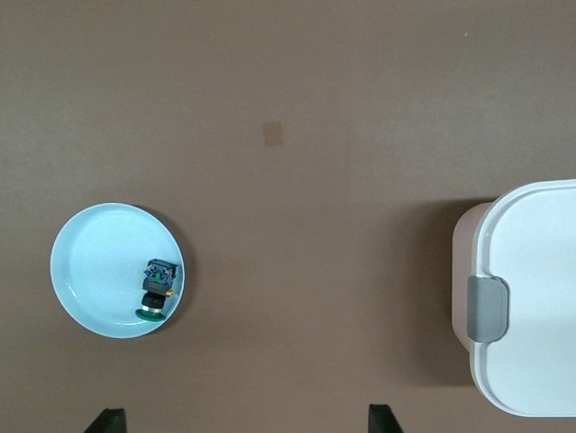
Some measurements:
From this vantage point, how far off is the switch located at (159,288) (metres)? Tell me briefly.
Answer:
Estimated at 0.537 meters.
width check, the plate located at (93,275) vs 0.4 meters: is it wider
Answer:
no
